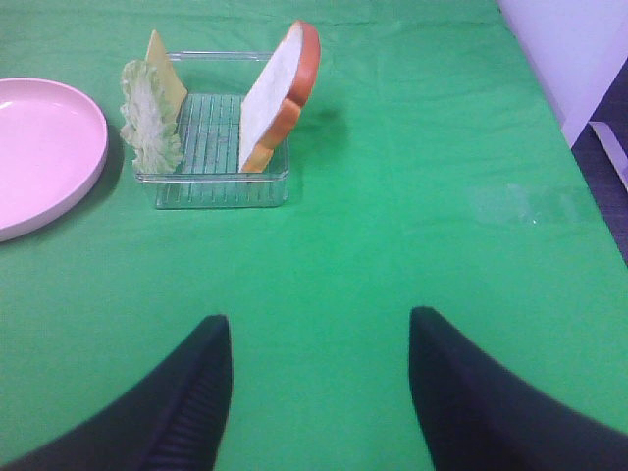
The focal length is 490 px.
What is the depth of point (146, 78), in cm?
45.0
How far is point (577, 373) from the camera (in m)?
0.37
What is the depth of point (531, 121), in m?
0.57
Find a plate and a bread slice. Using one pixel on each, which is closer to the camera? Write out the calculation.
Plate: pixel (53, 127), depth ≈ 50.2 cm
Bread slice: pixel (278, 95), depth ≈ 43.4 cm
Compare the depths: 43.4 < 50.2
Answer: bread slice
